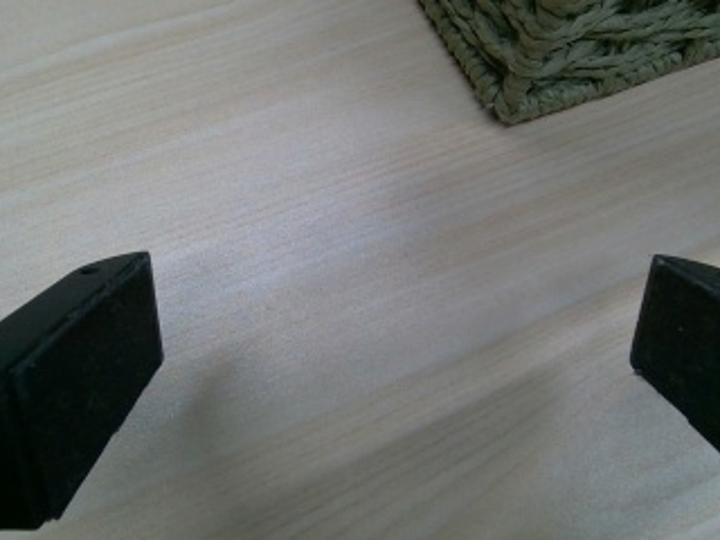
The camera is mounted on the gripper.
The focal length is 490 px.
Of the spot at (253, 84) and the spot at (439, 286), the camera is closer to the spot at (439, 286).
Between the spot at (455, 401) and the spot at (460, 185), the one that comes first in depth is the spot at (455, 401).
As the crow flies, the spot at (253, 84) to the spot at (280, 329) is 76 mm.
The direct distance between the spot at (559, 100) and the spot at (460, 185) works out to 39 mm.
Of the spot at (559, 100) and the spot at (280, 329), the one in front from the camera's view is the spot at (280, 329).
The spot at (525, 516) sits 107 mm from the camera.
